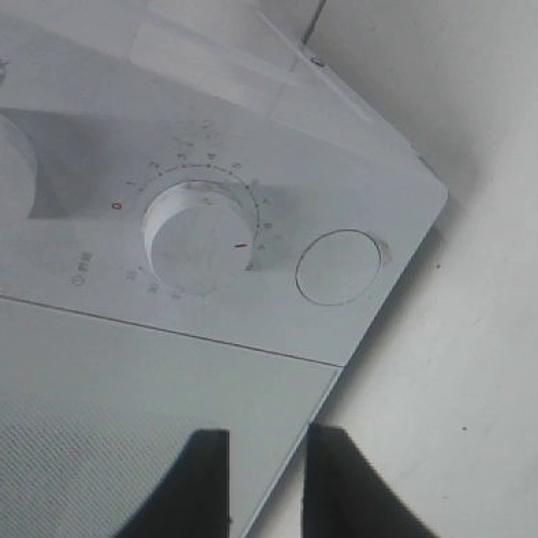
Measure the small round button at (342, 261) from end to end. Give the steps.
True size ~ 3.5 cm
Edge pixels: (306, 298), (368, 236)
Size in pixels = sqrt((368 - 306)**2 + (298 - 236)**2) = 88 px
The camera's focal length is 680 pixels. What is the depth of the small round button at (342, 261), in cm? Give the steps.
Distance from the camera = focal length * true size / size in pixels = 680 * 3.5 / 88 = 27.0 cm
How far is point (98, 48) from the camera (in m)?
0.208
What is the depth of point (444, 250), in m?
0.294
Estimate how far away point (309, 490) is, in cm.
10.7
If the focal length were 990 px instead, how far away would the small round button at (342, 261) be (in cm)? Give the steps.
Distance from the camera = focal length * true size / size in pixels = 990 * 3.5 / 88 = 39.4 cm
